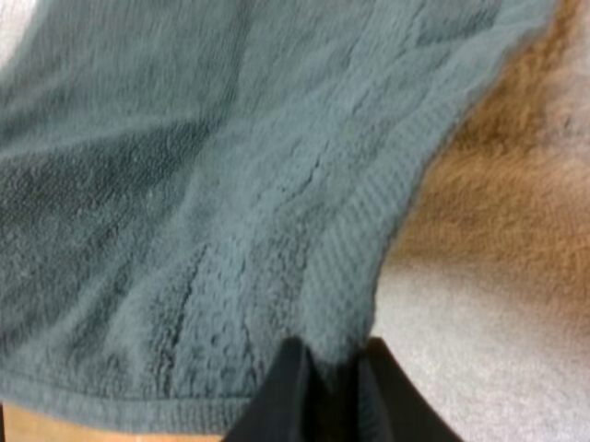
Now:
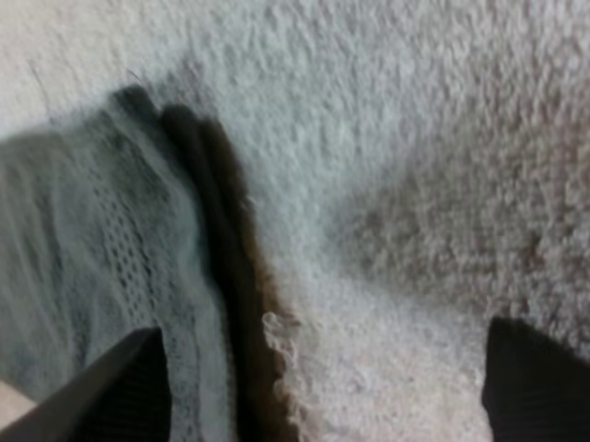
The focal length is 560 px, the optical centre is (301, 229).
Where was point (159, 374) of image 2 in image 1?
on the gripper
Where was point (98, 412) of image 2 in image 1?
on the gripper
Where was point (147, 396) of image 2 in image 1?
on the gripper
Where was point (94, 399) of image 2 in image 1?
on the gripper
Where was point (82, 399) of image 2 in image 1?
on the gripper
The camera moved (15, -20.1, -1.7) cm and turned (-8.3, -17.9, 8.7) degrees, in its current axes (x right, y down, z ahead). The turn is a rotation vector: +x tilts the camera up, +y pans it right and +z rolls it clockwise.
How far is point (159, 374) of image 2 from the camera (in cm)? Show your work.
Same point in image 1: it moves with the camera, so can't triangulate
Depth by eye ~ 9.0 cm
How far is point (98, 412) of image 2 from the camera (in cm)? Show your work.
Same point in image 1: it moves with the camera, so can't triangulate
Depth by eye ~ 7.3 cm
